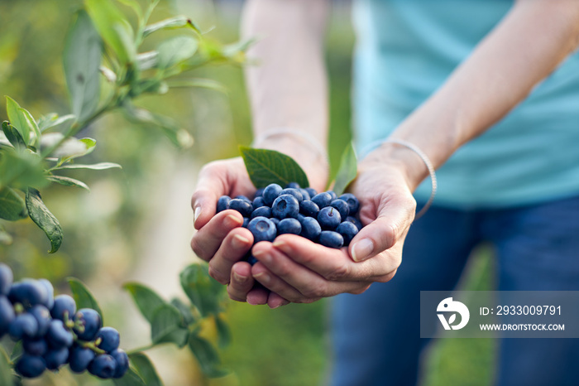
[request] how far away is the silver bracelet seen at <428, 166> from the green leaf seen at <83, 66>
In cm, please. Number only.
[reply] 25.9
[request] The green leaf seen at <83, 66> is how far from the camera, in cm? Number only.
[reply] 38.2
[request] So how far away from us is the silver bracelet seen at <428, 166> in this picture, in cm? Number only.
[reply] 49.4
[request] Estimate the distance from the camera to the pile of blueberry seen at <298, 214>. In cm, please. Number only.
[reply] 41.3
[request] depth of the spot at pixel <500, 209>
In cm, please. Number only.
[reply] 65.6
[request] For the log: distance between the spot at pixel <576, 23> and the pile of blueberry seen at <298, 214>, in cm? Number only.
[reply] 27.4
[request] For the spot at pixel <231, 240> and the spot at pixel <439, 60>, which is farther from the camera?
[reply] spot at pixel <439, 60>
